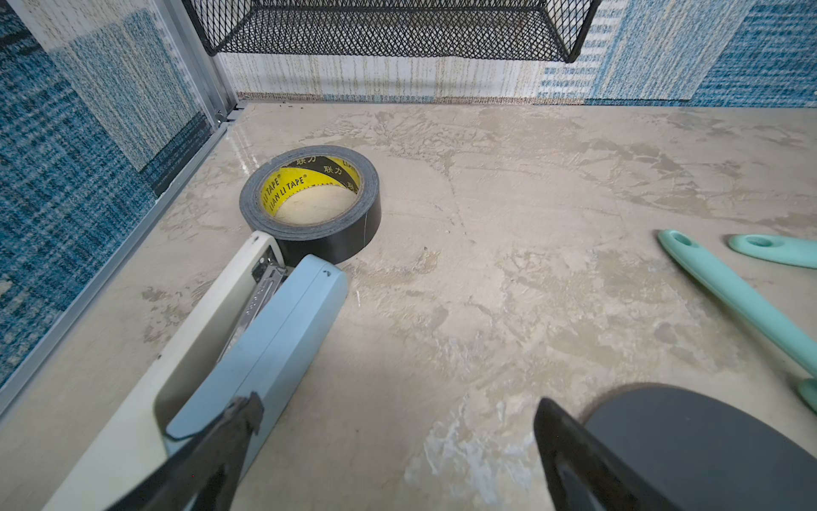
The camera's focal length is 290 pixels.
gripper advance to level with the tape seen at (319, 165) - 19.5 centimeters
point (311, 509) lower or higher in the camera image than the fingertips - lower
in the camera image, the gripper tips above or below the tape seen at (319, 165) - below
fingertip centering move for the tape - 6.7 centimeters left, 3.4 centimeters up
